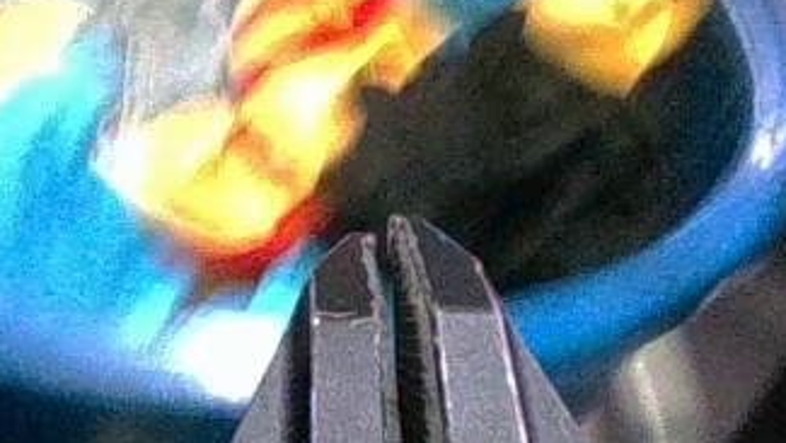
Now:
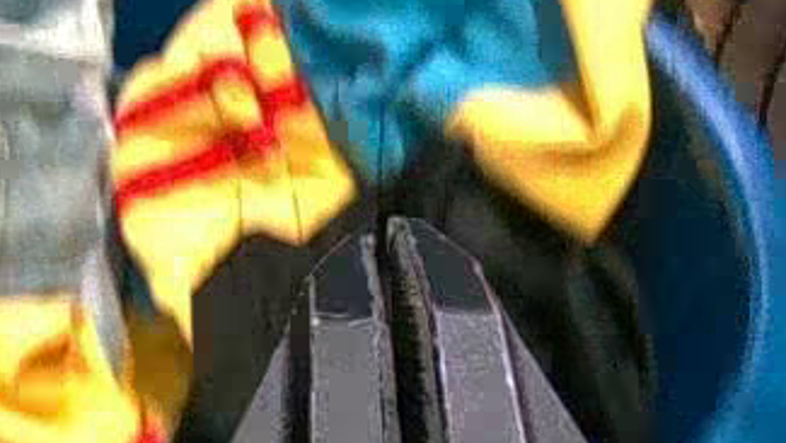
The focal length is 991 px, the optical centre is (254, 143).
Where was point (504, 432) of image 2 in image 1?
on the gripper
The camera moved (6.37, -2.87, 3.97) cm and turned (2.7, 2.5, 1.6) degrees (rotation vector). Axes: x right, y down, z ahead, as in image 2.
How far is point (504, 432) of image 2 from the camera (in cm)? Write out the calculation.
Same point in image 1: it moves with the camera, so can't triangulate
Depth ≈ 7.6 cm
